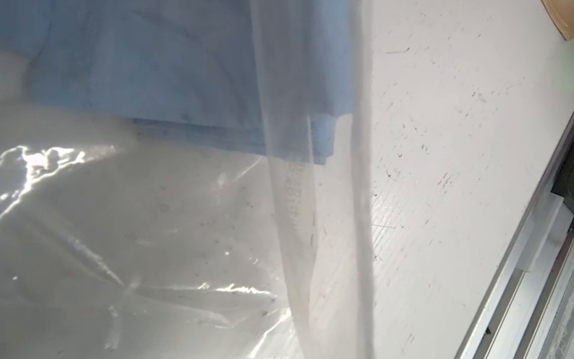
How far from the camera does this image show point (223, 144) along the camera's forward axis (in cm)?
18.5

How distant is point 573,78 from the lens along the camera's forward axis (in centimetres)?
26.2

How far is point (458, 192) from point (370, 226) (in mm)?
68

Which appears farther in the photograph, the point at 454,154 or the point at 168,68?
the point at 454,154

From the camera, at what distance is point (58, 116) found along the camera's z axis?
171mm

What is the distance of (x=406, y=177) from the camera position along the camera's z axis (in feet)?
0.707

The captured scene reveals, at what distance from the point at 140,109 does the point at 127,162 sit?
0.074ft

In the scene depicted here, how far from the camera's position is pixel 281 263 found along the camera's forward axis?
0.191 m

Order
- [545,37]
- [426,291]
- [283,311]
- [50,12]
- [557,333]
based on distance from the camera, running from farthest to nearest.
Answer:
[545,37], [557,333], [426,291], [283,311], [50,12]

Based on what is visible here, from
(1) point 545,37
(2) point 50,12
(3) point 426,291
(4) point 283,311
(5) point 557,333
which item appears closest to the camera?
(2) point 50,12

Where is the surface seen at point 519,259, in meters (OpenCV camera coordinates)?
(0.160, 0.052, 0.233)

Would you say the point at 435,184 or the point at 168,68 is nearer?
the point at 168,68

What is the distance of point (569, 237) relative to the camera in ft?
0.807

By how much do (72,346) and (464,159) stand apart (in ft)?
0.719

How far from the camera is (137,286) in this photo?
0.174 metres

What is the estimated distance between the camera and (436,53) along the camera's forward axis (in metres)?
0.229

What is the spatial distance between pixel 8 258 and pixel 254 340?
3.93 inches

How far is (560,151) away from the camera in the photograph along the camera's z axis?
252 mm

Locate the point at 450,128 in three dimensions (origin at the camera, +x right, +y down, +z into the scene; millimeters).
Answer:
(106, -31, 227)

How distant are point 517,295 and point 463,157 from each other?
3.82 inches

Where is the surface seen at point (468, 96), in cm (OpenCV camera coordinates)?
(12.1, -5.2, 23.3)

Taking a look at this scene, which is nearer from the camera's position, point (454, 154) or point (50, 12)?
point (50, 12)
